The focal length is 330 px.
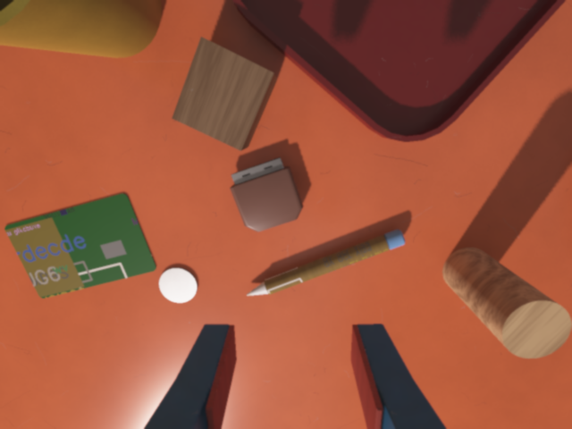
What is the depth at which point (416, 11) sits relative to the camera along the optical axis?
0.566 feet

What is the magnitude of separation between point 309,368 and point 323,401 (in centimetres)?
3.0

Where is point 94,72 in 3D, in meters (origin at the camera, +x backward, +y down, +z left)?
(-0.188, -0.080, 0.108)

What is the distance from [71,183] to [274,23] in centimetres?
15.4

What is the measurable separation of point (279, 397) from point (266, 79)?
8.48 inches

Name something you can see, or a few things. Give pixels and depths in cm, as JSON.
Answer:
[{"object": "coin", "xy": [178, 284], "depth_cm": 22.0}, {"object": "block", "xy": [224, 95], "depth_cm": 16.3}, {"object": "pen", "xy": [331, 263], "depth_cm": 20.4}, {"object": "plug", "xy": [266, 195], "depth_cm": 19.4}, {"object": "cylinder", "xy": [507, 304], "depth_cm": 15.4}, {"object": "card", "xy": [81, 246], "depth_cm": 21.6}]

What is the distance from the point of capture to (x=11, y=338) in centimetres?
23.8

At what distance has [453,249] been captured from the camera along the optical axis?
210mm

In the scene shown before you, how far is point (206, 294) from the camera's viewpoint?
8.81 inches

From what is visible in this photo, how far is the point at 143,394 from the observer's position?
248mm

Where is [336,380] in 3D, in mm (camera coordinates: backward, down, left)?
(-239, 118, -36)

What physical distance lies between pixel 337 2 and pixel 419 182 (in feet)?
0.356

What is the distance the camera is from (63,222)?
0.212 metres

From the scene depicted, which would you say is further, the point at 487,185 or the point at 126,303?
the point at 126,303

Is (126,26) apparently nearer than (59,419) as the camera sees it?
Yes

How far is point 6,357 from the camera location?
0.242 meters

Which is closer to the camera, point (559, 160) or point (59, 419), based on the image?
point (559, 160)

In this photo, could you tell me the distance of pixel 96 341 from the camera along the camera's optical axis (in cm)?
23.6
